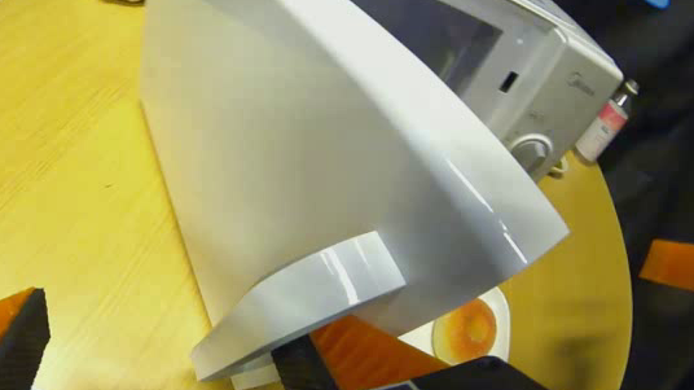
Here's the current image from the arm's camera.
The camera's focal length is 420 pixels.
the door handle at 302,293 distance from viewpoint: 12 centimetres
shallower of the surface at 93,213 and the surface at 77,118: the surface at 93,213
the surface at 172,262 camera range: 30 centimetres
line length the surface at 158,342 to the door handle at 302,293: 19 centimetres
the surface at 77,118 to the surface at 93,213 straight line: 13 centimetres
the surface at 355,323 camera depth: 14 centimetres
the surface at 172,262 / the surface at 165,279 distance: 2 centimetres
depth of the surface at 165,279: 28 centimetres
